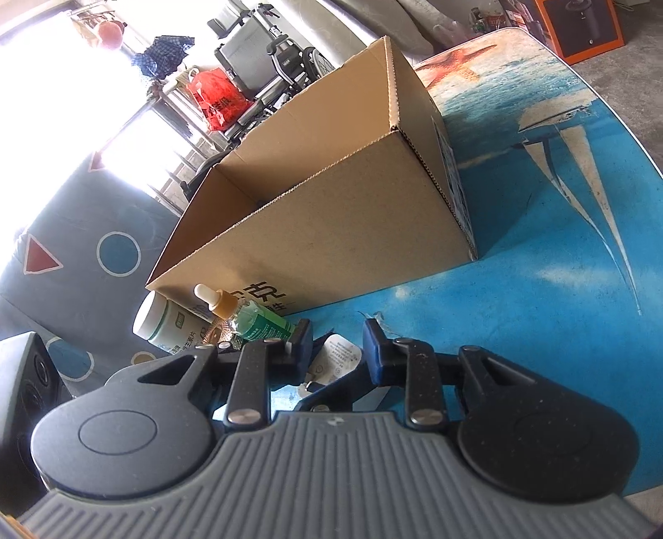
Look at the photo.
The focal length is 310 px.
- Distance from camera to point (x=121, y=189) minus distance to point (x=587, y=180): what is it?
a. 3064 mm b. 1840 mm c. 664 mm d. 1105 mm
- d. 1105 mm
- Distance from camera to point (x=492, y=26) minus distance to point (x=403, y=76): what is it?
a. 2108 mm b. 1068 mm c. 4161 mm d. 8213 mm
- b. 1068 mm
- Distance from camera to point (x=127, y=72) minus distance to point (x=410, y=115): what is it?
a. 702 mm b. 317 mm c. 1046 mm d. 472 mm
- c. 1046 mm
